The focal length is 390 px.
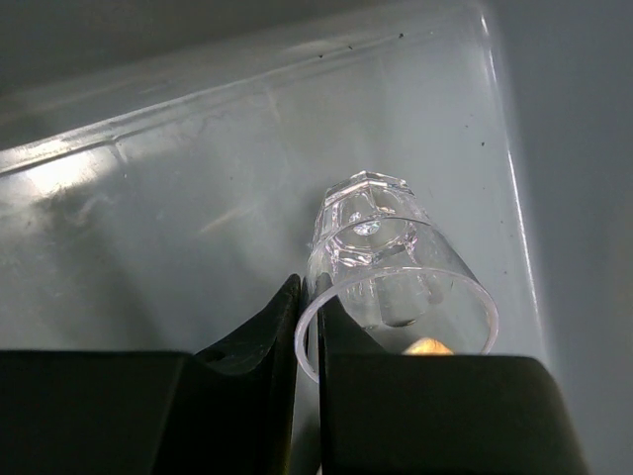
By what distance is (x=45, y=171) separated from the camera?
144mm

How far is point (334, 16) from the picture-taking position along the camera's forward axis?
196mm

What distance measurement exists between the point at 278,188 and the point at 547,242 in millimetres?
187

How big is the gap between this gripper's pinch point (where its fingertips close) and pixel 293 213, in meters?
0.06

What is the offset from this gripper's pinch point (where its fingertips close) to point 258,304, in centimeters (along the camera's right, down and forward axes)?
(-2.7, 1.5, 4.4)

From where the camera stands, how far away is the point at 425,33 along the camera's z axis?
0.711 feet

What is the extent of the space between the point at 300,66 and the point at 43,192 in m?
0.12

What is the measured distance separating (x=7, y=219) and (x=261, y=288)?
4.12 inches

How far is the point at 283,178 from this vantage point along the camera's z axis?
0.631ft

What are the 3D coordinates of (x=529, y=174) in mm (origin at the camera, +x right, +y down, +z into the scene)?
(132, -39, 250)

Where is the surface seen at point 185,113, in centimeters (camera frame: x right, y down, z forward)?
(-6.0, -5.2, 16.6)

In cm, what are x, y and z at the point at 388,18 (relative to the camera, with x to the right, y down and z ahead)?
(3.4, -11.7, 20.8)

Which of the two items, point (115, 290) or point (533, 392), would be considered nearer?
point (533, 392)

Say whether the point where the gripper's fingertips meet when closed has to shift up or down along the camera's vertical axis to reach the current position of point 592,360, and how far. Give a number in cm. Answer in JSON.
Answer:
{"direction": "down", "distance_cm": 6.7}

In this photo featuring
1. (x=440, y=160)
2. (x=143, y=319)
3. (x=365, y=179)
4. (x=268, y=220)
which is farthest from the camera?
(x=440, y=160)

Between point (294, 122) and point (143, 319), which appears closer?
point (143, 319)

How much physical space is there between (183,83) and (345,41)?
0.09m

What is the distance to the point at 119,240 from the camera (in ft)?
0.52

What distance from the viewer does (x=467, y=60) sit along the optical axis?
0.756 ft

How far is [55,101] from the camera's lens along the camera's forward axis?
0.14 meters

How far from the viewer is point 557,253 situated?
0.833ft

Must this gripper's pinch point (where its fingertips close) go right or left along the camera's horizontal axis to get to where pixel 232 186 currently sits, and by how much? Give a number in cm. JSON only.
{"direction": "left", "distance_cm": 3.7}

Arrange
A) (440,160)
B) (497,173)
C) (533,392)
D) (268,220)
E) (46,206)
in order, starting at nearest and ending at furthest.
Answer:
(533,392)
(46,206)
(268,220)
(440,160)
(497,173)

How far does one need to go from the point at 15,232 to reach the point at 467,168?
0.23 meters

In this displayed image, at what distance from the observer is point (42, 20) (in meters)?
0.14

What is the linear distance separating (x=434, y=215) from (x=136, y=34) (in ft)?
0.60

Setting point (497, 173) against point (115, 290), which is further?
point (497, 173)
